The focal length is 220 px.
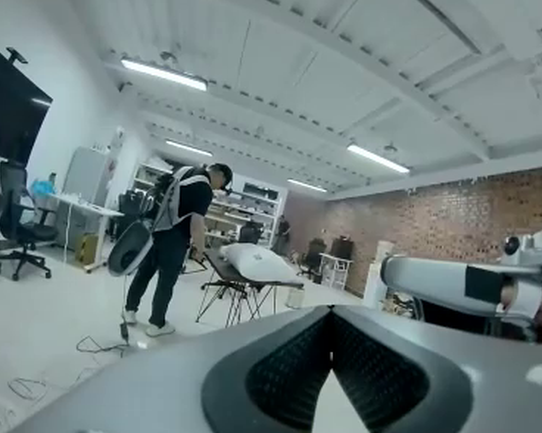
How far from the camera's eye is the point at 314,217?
5.30 metres

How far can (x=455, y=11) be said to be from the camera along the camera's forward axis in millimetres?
718

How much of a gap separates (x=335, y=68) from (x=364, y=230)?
372.9 cm

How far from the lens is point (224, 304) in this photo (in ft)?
9.33

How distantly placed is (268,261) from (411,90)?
2.18 metres

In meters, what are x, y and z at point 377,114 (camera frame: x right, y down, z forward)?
(1.347, -1.363, 2.509)

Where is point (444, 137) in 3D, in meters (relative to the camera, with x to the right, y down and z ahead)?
(2.397, -1.131, 2.408)

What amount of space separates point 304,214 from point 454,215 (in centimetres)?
330.5

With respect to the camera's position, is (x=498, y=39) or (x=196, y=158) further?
(x=196, y=158)

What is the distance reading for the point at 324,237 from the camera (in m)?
5.24

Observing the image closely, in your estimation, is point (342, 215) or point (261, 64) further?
point (342, 215)

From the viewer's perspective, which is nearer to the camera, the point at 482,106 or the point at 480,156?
the point at 482,106

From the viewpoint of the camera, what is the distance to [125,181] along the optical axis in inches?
195.08

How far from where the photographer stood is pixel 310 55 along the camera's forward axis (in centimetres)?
199.1

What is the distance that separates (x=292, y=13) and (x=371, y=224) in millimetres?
4239

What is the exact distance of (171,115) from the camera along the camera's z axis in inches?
167.98

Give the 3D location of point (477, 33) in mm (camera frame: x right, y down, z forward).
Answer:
(1248, -1213, 755)

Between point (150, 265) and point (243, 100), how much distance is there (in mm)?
2571

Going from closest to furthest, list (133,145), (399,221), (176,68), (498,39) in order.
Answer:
(498,39) < (176,68) < (399,221) < (133,145)

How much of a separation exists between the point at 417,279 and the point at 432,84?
8.280 ft

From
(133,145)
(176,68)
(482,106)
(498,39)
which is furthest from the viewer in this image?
(133,145)

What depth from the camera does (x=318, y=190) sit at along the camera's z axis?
5.07m

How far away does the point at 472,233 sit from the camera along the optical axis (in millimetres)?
2259
